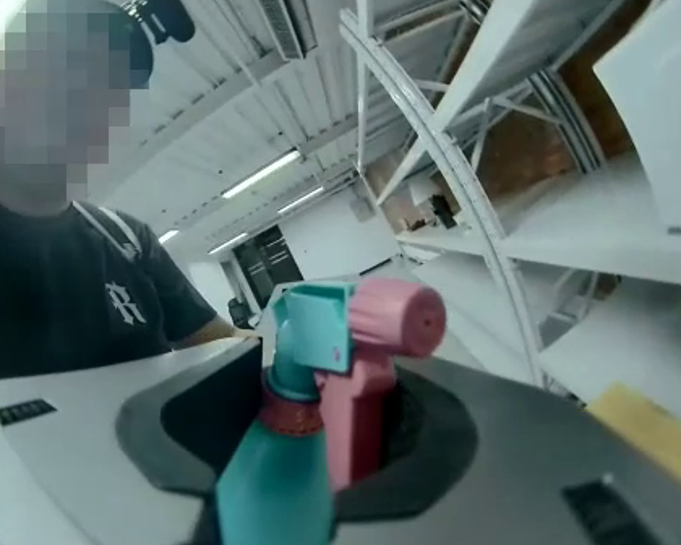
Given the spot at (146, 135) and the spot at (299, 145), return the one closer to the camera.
spot at (146, 135)

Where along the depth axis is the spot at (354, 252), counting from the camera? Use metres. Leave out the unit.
5.59

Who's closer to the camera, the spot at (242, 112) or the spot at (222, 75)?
spot at (222, 75)

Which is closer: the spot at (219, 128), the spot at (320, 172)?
spot at (219, 128)

